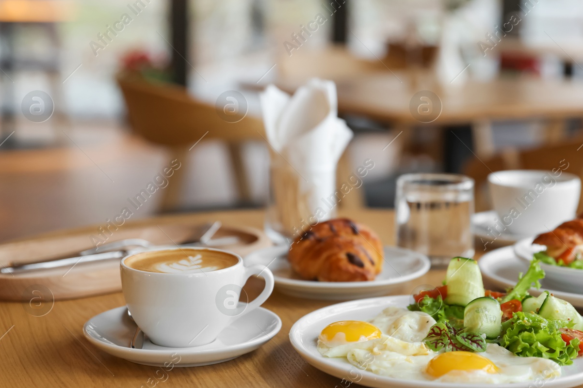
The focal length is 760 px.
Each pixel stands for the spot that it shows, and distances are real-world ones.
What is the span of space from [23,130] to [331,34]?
127 inches

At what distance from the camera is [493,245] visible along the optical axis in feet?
4.17

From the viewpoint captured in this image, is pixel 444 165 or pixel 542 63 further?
pixel 542 63

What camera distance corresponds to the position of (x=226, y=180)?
18.4 ft

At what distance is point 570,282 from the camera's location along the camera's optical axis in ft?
3.15

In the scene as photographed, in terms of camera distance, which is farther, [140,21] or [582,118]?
[140,21]

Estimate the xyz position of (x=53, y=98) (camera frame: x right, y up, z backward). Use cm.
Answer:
(-235, 95, -766)

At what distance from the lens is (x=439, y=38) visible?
3.37m

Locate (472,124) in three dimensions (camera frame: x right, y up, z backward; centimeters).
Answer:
(86, 33, -356)

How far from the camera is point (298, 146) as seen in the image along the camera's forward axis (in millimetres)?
1267

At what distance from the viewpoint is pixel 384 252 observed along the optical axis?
3.82 feet

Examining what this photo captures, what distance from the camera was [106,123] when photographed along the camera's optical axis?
7957mm

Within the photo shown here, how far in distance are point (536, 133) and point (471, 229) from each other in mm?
5625

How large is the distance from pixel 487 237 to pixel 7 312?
0.75m

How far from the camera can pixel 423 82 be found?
3.53 m

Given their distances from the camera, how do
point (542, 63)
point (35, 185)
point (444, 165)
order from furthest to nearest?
1. point (542, 63)
2. point (35, 185)
3. point (444, 165)

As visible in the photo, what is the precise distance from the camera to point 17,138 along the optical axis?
7287 mm

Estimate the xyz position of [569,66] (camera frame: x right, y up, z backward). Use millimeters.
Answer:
(1960, 901, -5289)

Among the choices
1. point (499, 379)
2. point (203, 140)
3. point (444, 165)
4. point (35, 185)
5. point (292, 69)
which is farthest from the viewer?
point (35, 185)

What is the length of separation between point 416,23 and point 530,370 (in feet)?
10.9

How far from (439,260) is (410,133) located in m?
4.39

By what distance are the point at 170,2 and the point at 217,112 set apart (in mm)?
4693

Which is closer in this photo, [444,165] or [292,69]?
[444,165]
